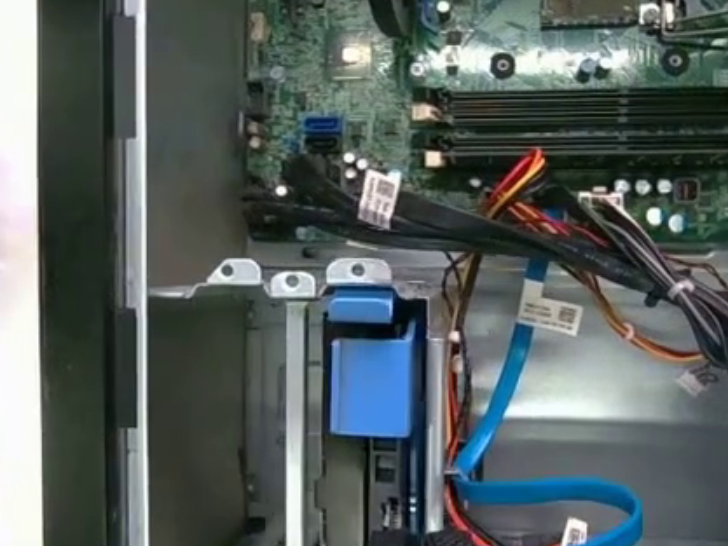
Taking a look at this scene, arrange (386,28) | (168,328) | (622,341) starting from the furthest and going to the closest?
(622,341) → (386,28) → (168,328)

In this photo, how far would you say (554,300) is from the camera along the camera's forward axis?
274 mm

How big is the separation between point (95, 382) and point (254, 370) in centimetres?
17.3

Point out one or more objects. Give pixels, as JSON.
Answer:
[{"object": "blue flat wire", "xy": [561, 491]}]

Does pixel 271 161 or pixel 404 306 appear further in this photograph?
pixel 271 161

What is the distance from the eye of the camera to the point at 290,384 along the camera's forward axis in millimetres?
190

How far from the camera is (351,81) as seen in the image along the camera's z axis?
0.33m

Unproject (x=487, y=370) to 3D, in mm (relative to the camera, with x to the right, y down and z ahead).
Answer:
(60, 47, 334)

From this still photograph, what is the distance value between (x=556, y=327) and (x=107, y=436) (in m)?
0.17

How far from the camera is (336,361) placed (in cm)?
18.4

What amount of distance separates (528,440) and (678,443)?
0.229 feet

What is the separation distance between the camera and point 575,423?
0.33 meters

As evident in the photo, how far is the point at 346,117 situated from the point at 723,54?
0.17 metres

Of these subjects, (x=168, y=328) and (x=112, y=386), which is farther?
(x=168, y=328)

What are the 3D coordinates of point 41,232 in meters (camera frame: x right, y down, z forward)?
(-0.083, -0.010, 0.180)

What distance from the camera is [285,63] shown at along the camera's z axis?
0.33 metres

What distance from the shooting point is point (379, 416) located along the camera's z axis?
184 mm

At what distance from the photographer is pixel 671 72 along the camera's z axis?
305 millimetres
